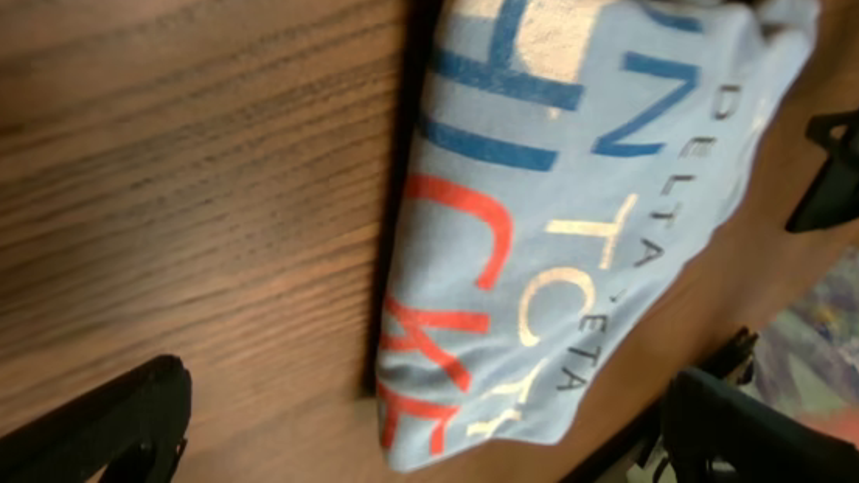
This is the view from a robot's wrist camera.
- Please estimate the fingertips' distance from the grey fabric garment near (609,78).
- Roughly 109 mm.
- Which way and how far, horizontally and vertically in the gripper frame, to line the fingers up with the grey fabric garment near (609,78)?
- Right: 55 mm, then up: 39 mm.
